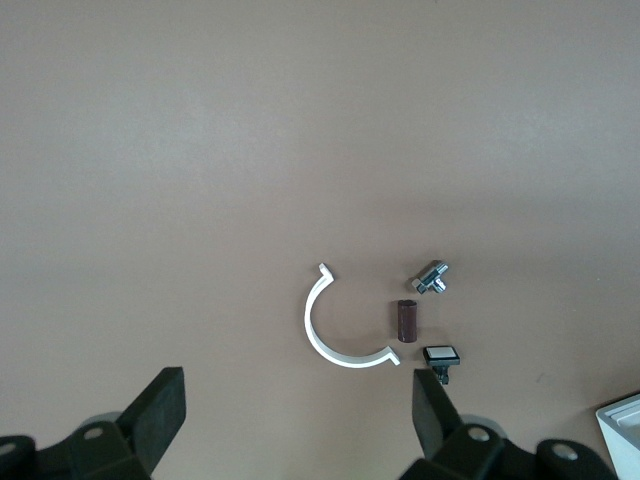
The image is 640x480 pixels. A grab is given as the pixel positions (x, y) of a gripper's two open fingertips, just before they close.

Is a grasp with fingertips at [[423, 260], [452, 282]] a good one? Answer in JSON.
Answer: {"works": true}

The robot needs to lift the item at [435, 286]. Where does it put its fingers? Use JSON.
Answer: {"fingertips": [[421, 265], [443, 294]]}

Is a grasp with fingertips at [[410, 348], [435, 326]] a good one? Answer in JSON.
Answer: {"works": false, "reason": "misses"}

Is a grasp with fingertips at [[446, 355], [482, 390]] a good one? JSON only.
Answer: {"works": false, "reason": "finger_hits_object"}

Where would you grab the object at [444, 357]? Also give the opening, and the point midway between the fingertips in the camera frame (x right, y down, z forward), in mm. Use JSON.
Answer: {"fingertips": [[430, 368], [458, 343]], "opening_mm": 61, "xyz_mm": [195, 180, 622]}

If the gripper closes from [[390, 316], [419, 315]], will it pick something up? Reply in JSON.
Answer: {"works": true}

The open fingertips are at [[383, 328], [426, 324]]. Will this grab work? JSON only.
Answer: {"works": true}

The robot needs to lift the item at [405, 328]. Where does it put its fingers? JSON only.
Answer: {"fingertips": [[390, 319], [420, 318]]}

